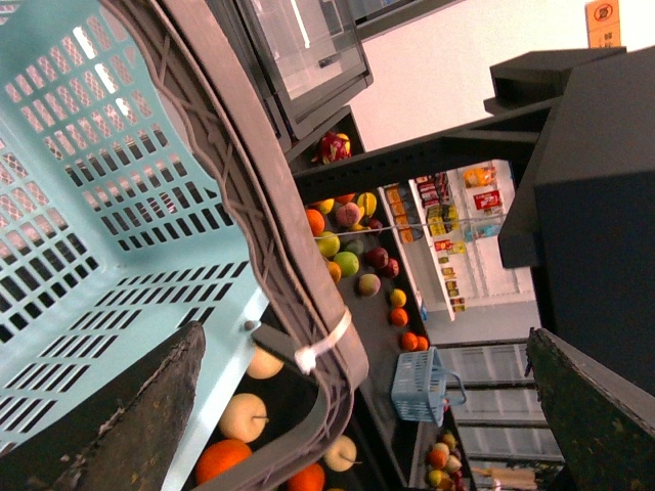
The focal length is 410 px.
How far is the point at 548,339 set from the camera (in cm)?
9.4

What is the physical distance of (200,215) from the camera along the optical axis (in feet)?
1.198

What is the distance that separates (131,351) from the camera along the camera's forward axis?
0.950ft

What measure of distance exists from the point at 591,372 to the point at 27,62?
402 millimetres

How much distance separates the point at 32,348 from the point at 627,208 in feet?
1.462

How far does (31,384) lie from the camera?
0.947 feet

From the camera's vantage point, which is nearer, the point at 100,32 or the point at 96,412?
the point at 96,412

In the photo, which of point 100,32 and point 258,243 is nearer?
point 258,243

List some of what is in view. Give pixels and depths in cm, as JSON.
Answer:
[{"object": "teal basket", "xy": [93, 205], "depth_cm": 37.6}]

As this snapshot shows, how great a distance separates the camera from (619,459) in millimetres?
73

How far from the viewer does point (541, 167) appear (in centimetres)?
29.1

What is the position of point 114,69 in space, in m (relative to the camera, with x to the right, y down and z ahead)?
(-0.160, -0.136, 0.304)

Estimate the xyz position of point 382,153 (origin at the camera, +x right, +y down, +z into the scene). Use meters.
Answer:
(0.095, -0.165, 0.701)

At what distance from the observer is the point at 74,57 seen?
0.997ft

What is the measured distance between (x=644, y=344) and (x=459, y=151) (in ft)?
1.350

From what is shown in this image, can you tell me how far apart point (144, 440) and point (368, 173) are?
0.678 meters

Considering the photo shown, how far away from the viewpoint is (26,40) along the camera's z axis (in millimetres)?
300

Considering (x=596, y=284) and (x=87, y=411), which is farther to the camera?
(x=596, y=284)
